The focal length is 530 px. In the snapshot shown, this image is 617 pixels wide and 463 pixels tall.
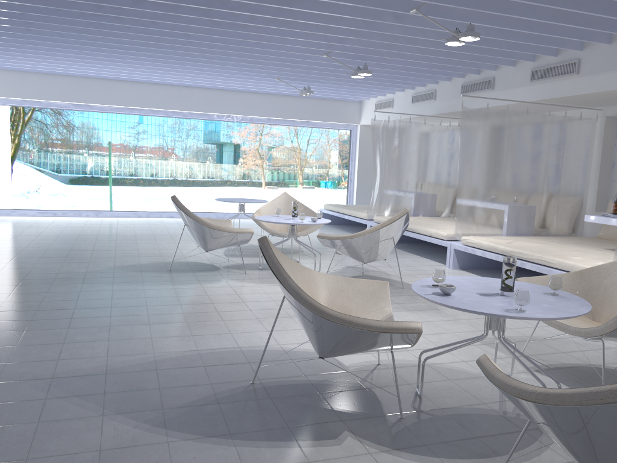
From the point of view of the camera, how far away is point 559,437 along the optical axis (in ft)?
5.15

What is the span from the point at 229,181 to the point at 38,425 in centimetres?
1008

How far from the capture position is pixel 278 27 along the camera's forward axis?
5.30 meters

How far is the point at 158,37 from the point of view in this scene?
625 cm

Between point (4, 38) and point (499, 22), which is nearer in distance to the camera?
point (499, 22)

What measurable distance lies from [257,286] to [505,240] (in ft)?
9.18

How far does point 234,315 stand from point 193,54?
444 centimetres

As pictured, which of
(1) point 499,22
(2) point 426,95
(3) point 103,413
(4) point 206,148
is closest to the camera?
(3) point 103,413

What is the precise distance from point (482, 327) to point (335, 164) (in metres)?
9.27

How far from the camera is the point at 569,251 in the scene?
5165 mm

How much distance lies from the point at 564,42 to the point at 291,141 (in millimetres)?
7489

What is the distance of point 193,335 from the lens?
3.42m

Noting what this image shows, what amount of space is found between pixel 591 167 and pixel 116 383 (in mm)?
6328

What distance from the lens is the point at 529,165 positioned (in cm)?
642

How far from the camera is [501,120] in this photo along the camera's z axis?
621 centimetres

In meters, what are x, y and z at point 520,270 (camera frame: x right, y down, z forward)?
(2.50, 0.46, 6.29)

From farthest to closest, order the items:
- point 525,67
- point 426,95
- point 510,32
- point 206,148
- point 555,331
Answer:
point 206,148, point 426,95, point 525,67, point 510,32, point 555,331

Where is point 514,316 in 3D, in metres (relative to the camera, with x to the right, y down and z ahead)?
(0.85, 0.35, 2.21)

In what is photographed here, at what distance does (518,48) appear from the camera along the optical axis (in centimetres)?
583

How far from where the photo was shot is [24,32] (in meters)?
6.11

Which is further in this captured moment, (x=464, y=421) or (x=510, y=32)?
(x=510, y=32)

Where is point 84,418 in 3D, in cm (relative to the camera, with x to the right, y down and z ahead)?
(-96, 80, 228)

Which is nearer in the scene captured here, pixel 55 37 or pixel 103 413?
pixel 103 413
